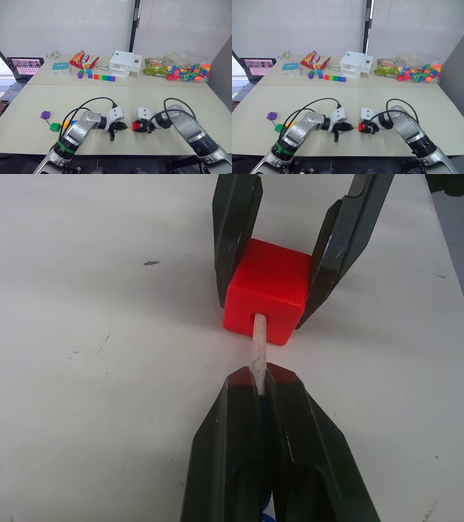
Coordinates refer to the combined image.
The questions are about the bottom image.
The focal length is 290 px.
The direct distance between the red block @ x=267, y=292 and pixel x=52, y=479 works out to 3.6 inches.
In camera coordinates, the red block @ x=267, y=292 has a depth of 4.0 inches.
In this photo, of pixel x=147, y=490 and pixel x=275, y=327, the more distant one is pixel x=275, y=327.
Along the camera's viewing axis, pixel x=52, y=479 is 3.4 inches out.
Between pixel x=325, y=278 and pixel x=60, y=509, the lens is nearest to pixel x=60, y=509.
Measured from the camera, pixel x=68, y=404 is 3.9 inches away.
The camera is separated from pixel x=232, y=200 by 3.9 inches.
